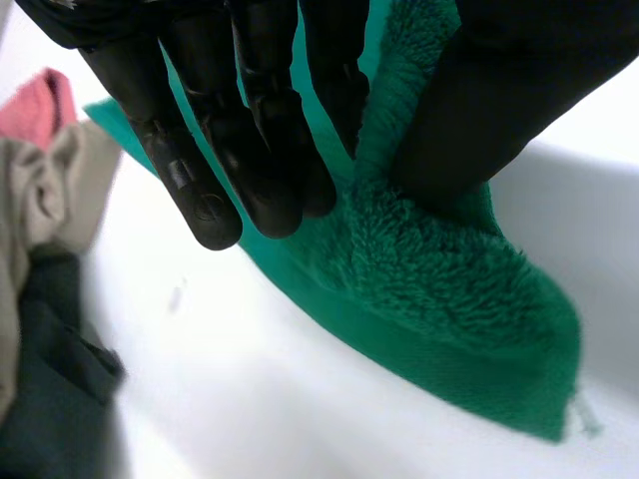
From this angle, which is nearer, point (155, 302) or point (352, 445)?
point (352, 445)

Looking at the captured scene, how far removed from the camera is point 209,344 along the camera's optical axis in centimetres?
23.5

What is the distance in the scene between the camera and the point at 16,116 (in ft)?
1.29

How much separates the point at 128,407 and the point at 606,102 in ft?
1.02

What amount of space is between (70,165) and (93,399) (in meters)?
0.18

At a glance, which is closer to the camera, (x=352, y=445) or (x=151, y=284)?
(x=352, y=445)

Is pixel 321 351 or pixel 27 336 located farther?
pixel 27 336

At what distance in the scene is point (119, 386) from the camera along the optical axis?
26.8 cm

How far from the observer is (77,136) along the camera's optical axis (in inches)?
12.06

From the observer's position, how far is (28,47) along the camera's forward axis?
1.668ft

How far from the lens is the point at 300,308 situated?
0.674 feet

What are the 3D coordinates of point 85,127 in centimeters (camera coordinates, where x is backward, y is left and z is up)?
(-31.3, 19.0, 9.3)

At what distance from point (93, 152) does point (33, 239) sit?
8.0cm

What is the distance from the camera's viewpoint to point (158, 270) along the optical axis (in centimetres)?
27.4

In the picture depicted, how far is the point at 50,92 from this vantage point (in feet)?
1.28

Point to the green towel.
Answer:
(439,289)

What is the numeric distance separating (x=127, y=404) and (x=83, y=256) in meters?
0.14

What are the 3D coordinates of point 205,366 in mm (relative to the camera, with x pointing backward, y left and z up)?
(-234, 69, -74)
